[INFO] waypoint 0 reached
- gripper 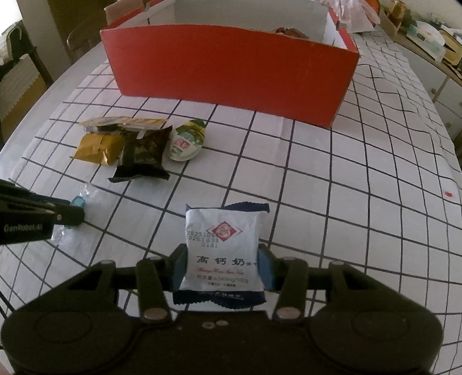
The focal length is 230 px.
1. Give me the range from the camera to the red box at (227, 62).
Around 20.2 centimetres
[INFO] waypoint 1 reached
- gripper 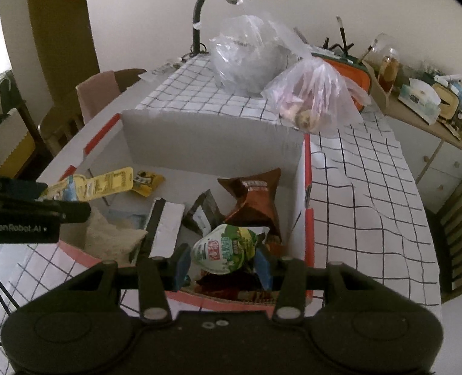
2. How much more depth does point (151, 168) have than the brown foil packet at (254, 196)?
Around 10.5 centimetres
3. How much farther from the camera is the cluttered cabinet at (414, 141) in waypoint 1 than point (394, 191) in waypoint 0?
35.8 centimetres
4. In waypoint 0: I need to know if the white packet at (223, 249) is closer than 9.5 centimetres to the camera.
No
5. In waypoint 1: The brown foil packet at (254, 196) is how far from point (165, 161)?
Around 17.4 centimetres
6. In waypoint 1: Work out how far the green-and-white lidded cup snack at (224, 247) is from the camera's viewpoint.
Around 14.1 centimetres
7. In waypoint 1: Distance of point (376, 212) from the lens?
Around 30.8 centimetres
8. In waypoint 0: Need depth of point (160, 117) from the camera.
Around 25.1 centimetres
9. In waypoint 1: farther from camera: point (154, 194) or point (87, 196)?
Point (154, 194)
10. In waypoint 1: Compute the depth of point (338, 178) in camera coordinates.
Around 36.6 centimetres
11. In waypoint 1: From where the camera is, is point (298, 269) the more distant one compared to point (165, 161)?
No
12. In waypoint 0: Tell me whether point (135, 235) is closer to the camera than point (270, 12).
Yes
